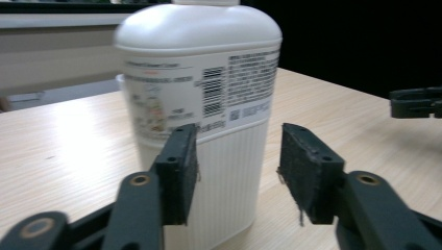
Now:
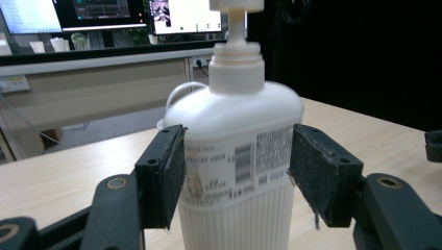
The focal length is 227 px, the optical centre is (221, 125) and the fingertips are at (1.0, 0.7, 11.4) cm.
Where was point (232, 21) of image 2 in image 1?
out of view
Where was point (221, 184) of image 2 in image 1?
[186, 115]
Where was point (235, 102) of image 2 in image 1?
[204, 13]
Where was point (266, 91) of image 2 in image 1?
[240, 8]
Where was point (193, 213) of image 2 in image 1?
[153, 150]
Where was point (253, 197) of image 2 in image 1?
[224, 135]
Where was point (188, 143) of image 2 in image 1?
[146, 60]
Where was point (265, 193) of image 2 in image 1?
[237, 132]
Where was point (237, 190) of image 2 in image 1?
[205, 124]
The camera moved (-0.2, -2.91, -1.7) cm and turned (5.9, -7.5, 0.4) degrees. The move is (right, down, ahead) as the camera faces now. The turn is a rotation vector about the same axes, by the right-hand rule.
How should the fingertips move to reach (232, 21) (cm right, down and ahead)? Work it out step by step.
Match in image 1: out of view, so can't triangulate
Depth by eye ≈ 12.9 cm
Right of the camera = (x - centre x) · depth / focal length = (232 - 221) · 12.9 / 227 = 0.6 cm
Down from the camera = (y - centre y) · depth / focal length = (21 - 125) · 12.9 / 227 = -5.9 cm
Offset = (right, down, depth) - fingertips = (0.6, -5.9, 12.9) - (1.0, 0.7, 11.4) = (-0.4, -6.6, 1.5) cm
Between the fingers? no
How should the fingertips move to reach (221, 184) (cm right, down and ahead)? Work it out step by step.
Match in image 1: (186, 115)
Lens distortion: small
Without the rotation = (186, 115) rotated by (-5.9, 7.5, -0.4) degrees = (216, 139)
Parallax in y = 139 - 184 = -45 px
Pixels from centre = 139 - 125 = 14 px
Depth = (focal length · move down - pixels from centre · move ahead) / parallax = (227 · (-2.91) - 14 · (-1.7)) / (-45) = (-660.57 - (-23.8)) / (-45) = -636.77 / (-45) = 14.2 cm
Right of the camera = (x - centre x) · depth / focal length = (221 - 221) · 14.2 / 227 = 0.0 cm
Down from the camera = (y - centre y) · depth / focal length = (184 - 125) · 14.2 / 227 = 3.7 cm
Offset = (right, down, depth) - fingertips = (0.0, 3.7, 14.2) - (1.0, 0.7, 11.4) = (-1.0, 3.0, 2.8) cm
Between the fingers? no
